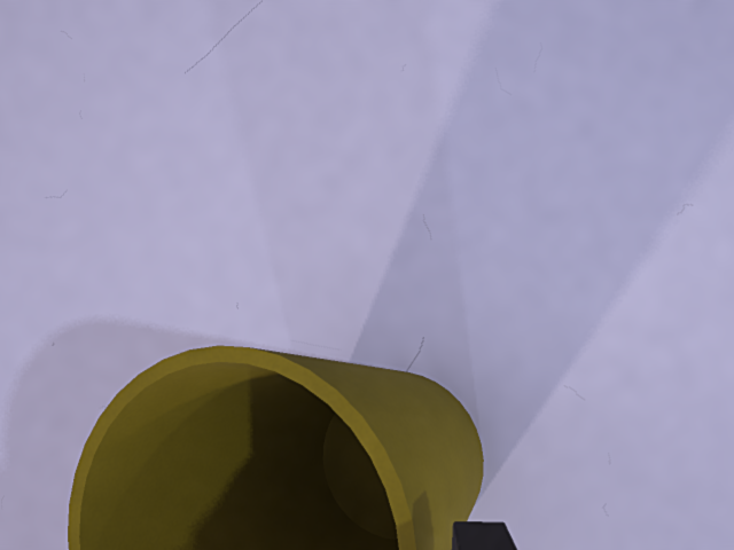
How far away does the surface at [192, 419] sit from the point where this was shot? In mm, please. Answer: 171 millimetres
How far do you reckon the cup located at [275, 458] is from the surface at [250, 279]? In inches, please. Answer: 2.5 inches
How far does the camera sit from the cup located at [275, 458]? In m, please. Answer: 0.209 metres
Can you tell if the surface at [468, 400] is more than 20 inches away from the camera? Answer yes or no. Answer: no
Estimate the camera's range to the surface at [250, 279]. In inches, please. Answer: 9.8 inches
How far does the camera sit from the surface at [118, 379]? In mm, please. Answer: 265 millimetres
